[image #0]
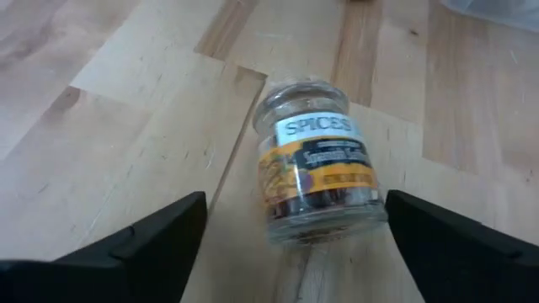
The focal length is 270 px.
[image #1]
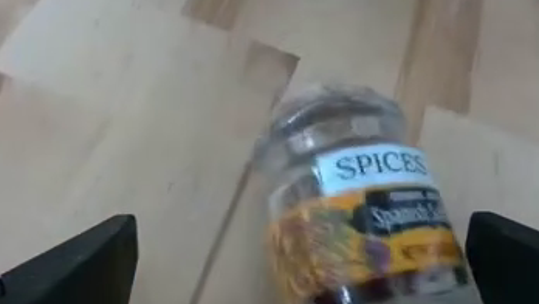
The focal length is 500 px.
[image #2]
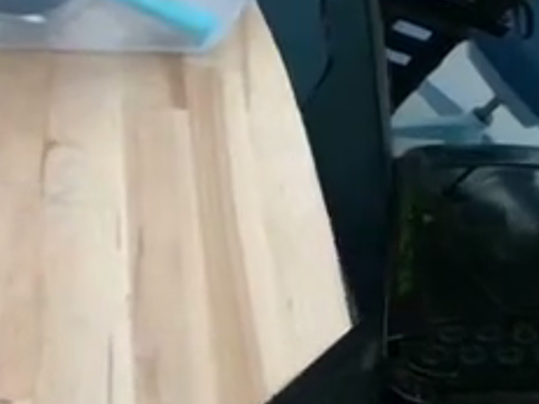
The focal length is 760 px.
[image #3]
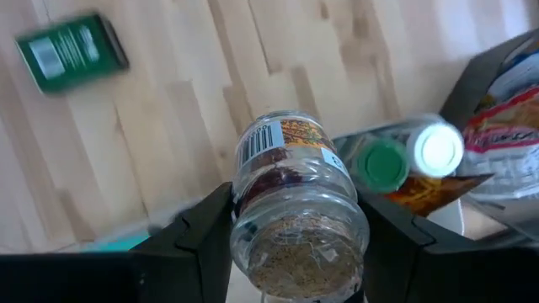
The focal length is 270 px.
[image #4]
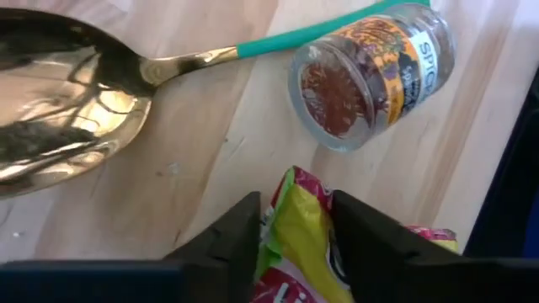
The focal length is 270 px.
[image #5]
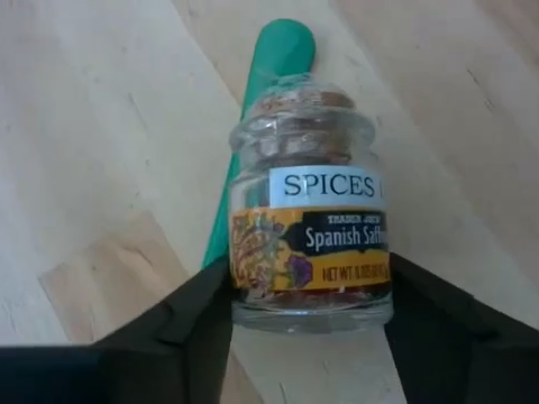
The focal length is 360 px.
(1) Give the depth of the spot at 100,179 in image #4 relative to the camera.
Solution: ~86 mm
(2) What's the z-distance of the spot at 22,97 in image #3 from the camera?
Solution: ~291 mm
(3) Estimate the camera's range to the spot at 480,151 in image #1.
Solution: ~157 mm
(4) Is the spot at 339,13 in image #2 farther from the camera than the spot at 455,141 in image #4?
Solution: No
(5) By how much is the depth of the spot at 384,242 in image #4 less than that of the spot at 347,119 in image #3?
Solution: 266 mm
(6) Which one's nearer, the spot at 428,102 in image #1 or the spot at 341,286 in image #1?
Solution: The spot at 341,286 in image #1
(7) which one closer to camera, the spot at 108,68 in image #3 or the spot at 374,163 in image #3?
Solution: The spot at 374,163 in image #3
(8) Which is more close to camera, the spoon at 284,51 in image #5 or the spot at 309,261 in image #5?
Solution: The spot at 309,261 in image #5
